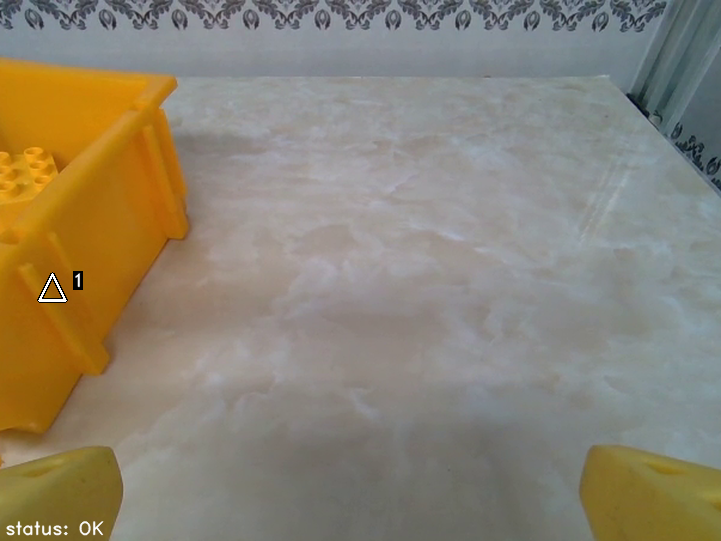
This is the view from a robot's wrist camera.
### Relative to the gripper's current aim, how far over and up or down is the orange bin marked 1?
10.3 centimeters to the left; 0.4 centimeters up

